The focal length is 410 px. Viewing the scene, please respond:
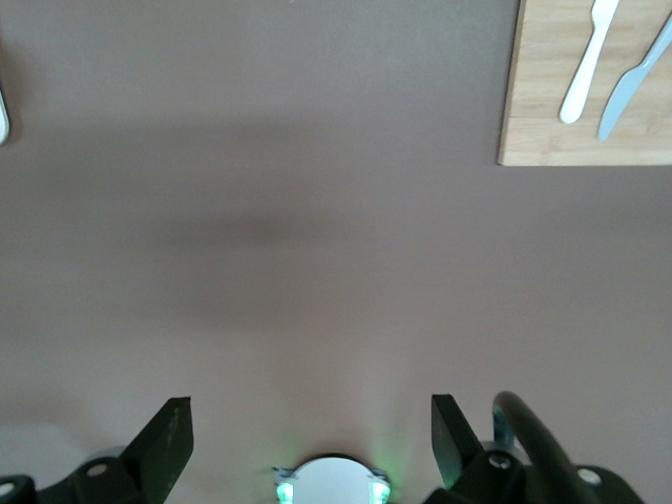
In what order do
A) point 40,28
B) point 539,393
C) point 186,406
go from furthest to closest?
point 539,393 → point 40,28 → point 186,406

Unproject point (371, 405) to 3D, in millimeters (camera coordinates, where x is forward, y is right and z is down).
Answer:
(634, 51, 238)

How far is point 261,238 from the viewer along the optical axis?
52.1cm

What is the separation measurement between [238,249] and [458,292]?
30.0cm

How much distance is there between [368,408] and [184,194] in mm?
418

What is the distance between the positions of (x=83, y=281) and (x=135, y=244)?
98 millimetres

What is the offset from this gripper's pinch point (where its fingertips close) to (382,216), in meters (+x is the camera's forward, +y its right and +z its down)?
(0.348, 0.066, -0.106)

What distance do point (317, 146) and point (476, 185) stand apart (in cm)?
19.9

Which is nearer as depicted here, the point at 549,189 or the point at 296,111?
the point at 296,111

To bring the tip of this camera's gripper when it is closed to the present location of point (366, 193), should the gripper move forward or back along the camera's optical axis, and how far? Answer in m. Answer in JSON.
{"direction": "forward", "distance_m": 0.336}

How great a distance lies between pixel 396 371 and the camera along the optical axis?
1.993ft

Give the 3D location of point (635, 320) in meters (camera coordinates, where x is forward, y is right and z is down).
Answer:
(0.578, 0.427, 0.096)

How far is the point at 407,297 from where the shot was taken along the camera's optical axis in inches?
21.99

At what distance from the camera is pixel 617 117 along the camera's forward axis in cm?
45.6

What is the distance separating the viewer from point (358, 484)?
646 mm

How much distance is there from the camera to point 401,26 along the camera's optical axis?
1.406 feet

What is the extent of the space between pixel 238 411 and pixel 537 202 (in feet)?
1.73

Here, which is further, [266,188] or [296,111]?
[266,188]

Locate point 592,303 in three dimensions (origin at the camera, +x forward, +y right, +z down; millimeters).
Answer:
(566, 357, 71)

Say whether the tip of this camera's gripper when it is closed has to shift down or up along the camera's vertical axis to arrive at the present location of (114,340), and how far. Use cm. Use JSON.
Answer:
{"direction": "down", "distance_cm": 6.5}

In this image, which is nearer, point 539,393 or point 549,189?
point 549,189

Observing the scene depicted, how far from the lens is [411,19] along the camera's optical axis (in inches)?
16.77

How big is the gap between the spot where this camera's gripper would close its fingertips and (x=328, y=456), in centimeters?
58.0

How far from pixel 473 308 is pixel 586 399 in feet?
0.87

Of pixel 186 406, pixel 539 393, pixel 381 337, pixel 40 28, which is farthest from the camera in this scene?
pixel 539 393

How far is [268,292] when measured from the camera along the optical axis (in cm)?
55.2

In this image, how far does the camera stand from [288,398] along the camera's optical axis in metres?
0.63
